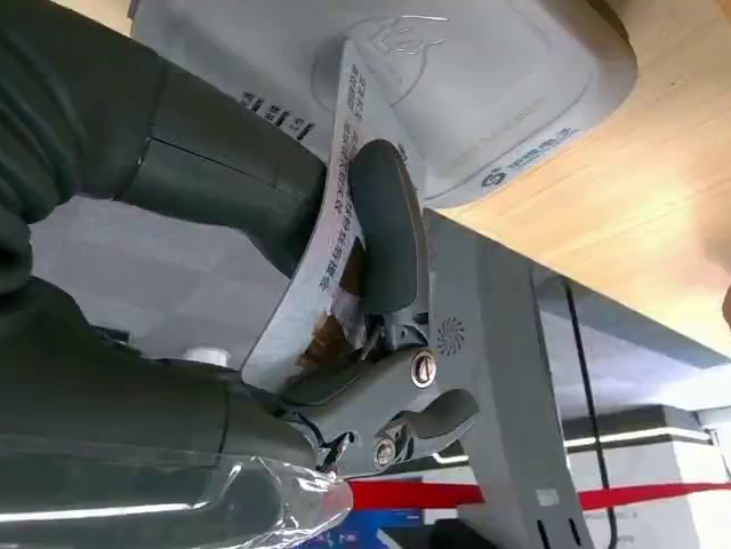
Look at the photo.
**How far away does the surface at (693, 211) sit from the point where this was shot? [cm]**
25.8cm

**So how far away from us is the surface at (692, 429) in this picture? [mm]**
4893mm

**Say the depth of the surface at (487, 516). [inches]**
37.1in

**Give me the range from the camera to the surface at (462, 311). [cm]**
113.1cm

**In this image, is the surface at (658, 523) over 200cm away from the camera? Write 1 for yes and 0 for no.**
1

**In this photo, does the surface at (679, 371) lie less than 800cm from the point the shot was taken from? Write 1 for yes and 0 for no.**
1

